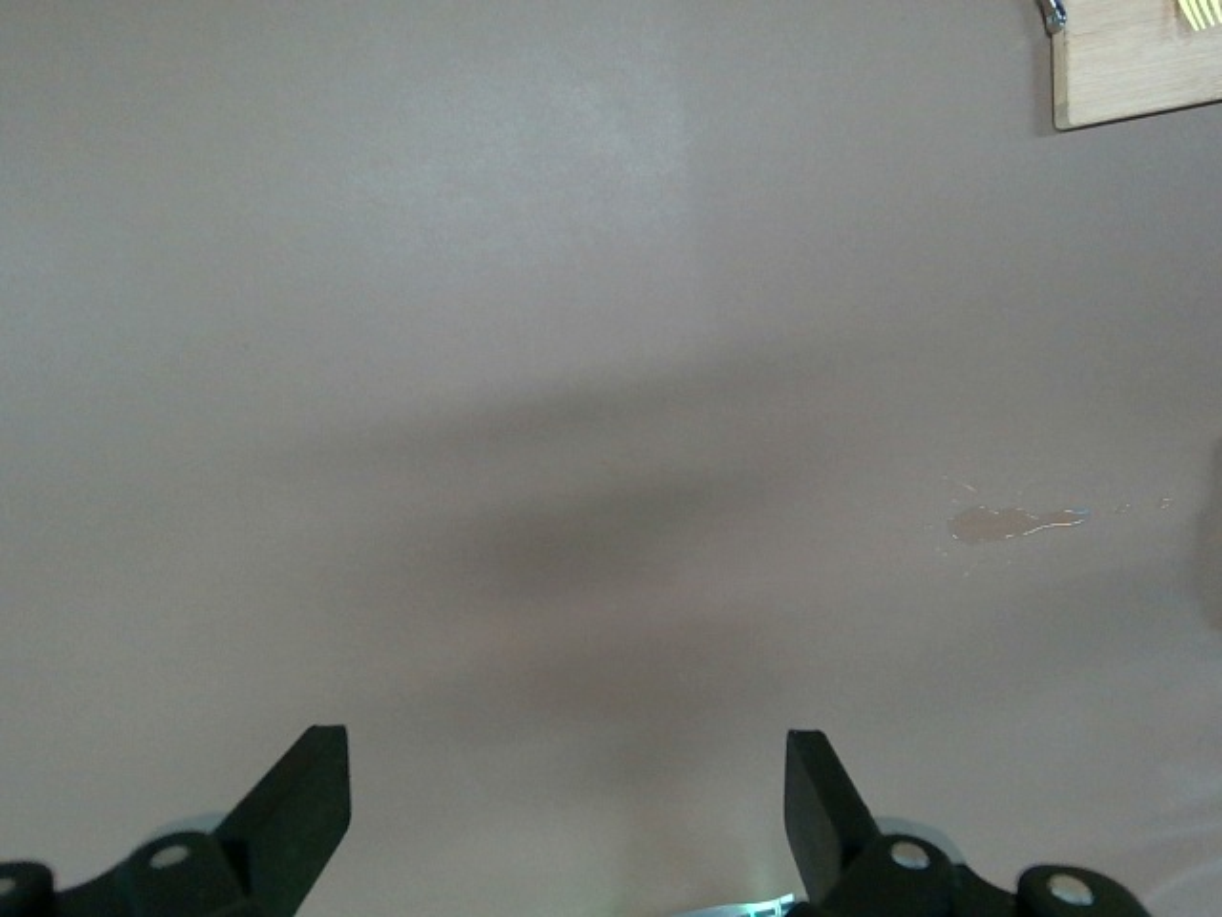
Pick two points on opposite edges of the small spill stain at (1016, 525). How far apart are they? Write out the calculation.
Actual size ≈ 10.6 cm
Endpoints: (949, 525), (1077, 525)
Apparent size = 1077 - 949 = 128 px
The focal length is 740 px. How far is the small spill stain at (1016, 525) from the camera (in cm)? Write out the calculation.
Depth = focal length * actual size / apparent size = 740 * 10.6 / 128 = 61.3 cm
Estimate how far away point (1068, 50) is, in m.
0.485
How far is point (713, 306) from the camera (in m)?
0.516
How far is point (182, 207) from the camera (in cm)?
47.4
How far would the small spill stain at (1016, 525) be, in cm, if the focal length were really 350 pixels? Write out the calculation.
Depth = focal length * actual size / apparent size = 350 * 10.6 / 128 = 29.0 cm
